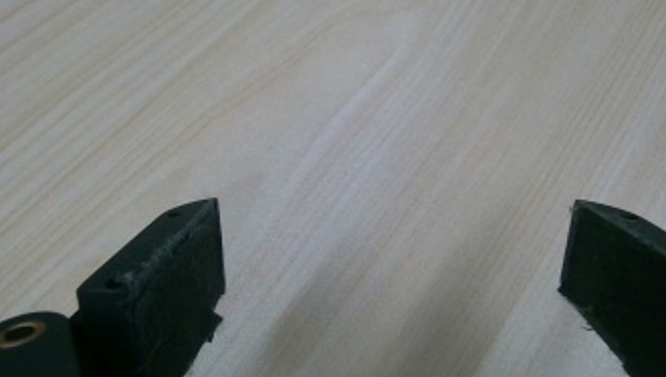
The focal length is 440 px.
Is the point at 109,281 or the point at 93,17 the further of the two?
the point at 93,17

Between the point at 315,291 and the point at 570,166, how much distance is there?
0.312ft

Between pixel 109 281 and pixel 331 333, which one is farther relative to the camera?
pixel 331 333

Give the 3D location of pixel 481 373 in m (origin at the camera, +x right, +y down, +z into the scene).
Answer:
(0.042, 0.052, 0.120)

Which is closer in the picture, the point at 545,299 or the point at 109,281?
the point at 109,281

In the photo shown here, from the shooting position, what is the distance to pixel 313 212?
0.14 metres

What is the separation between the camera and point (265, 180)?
14.9cm

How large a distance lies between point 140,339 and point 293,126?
4.06 inches

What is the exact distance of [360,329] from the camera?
127mm

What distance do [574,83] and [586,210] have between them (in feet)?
0.31

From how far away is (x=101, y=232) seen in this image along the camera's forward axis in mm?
145

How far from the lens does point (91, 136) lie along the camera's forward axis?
161 millimetres

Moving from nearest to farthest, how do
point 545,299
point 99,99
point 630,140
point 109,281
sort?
point 109,281 → point 545,299 → point 630,140 → point 99,99

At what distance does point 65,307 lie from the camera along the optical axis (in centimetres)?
13.5

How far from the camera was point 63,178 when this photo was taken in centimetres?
15.4

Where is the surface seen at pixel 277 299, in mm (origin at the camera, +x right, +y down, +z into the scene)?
(-16, 33, 132)

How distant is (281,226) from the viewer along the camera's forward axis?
0.14m

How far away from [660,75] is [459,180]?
9.2 cm

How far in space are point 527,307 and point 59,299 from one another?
141 mm

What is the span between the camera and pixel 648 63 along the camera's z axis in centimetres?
16.1

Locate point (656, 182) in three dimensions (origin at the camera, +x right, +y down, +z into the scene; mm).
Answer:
(109, -2, 140)

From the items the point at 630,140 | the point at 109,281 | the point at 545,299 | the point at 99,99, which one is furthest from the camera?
the point at 99,99

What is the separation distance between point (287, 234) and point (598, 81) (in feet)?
0.42
